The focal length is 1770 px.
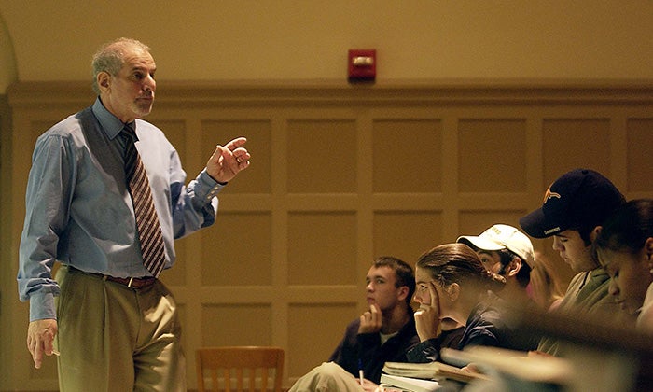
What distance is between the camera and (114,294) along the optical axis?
525cm

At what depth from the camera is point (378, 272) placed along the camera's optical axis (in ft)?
24.0

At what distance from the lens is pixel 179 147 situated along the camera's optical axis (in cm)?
993

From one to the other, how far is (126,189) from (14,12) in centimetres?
467

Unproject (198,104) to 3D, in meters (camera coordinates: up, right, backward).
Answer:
(0.51, -0.72, -9.91)

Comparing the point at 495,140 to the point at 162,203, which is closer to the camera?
the point at 162,203

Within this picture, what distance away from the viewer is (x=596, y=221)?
15.1 ft

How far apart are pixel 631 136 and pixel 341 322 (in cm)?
195

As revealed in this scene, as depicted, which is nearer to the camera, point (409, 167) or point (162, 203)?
point (162, 203)

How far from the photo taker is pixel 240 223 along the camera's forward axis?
9.97m

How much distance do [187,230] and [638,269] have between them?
2779 mm

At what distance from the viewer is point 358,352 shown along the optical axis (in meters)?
7.03

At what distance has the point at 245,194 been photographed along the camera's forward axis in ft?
32.7

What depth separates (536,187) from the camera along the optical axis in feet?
32.8

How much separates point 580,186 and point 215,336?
5.53 m

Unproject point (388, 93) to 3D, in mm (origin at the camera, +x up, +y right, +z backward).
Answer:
(572, 348, -9906)

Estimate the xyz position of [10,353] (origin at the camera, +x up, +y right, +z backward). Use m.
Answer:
(-0.88, -1.77, -9.90)

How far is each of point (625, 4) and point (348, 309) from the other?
2320mm

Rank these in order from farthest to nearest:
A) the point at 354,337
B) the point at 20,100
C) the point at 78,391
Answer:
the point at 20,100, the point at 354,337, the point at 78,391

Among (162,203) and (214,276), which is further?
(214,276)

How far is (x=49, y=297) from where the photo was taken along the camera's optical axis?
5.00m

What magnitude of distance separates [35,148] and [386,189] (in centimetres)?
484

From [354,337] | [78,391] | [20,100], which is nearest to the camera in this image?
[78,391]
